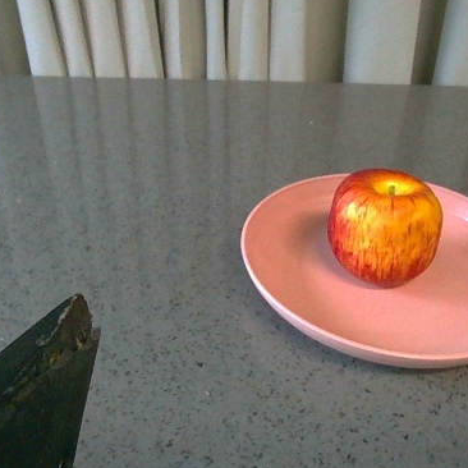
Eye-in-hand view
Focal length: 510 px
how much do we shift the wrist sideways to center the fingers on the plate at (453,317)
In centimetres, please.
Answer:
11.5 centimetres right
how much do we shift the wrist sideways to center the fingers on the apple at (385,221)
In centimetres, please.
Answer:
7.1 centimetres right
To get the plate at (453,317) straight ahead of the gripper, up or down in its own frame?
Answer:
down
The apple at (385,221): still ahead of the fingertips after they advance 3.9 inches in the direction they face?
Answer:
yes
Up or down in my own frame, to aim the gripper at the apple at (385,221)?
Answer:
down
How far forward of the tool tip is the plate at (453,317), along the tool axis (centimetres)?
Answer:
15.2 centimetres
